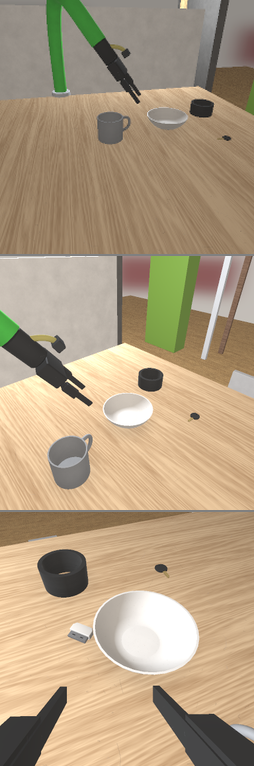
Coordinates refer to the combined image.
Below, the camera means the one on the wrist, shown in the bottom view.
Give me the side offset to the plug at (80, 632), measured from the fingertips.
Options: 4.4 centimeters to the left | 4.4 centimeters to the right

4.4 centimeters to the left

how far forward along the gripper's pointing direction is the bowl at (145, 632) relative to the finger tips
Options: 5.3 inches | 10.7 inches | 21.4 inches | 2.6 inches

5.3 inches

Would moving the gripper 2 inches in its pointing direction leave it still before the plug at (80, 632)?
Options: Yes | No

Yes

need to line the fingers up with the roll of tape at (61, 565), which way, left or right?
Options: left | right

left

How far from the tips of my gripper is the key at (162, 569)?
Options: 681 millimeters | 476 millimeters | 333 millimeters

333 millimeters

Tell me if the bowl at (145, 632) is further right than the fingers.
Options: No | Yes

Yes

